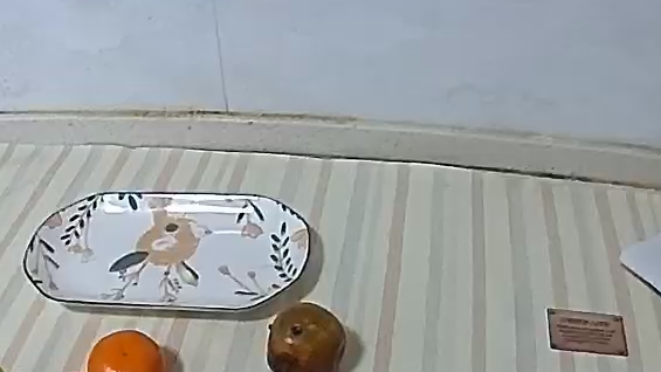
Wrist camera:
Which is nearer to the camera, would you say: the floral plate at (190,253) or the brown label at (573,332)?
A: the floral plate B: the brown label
B
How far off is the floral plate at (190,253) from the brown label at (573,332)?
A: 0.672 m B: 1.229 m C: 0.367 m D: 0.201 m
C
